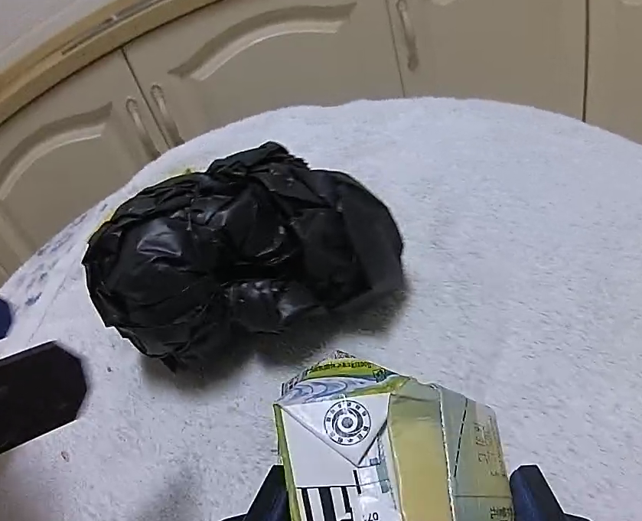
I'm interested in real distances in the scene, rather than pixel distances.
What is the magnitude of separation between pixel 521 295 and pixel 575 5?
3.077 feet

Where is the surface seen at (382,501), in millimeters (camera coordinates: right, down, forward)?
(12, 53, 93)

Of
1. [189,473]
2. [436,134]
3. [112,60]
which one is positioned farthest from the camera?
[112,60]

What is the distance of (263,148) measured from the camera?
0.557 ft

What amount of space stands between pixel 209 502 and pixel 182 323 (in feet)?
0.193

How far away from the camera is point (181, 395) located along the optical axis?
170mm

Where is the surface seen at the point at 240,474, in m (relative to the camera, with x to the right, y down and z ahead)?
(-0.027, 0.066, 0.137)

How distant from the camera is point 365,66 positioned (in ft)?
2.636

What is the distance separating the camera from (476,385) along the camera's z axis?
5.36 inches

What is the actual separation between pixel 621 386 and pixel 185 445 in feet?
0.484

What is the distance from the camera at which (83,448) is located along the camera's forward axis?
16.7 cm

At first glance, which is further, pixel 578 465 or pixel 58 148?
pixel 58 148

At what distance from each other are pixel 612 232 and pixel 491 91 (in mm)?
824

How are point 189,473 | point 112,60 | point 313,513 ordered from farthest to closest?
point 112,60
point 189,473
point 313,513

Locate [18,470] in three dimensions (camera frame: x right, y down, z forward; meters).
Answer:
(-0.145, 0.085, 0.169)

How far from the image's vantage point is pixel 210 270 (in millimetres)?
150

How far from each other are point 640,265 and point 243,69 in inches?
28.99

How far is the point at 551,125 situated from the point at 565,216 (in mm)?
82

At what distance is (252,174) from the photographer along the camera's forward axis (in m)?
0.158

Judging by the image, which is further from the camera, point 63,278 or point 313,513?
point 63,278

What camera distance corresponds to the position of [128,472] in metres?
0.152

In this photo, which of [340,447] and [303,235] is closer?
[340,447]

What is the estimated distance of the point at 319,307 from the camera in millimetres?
156
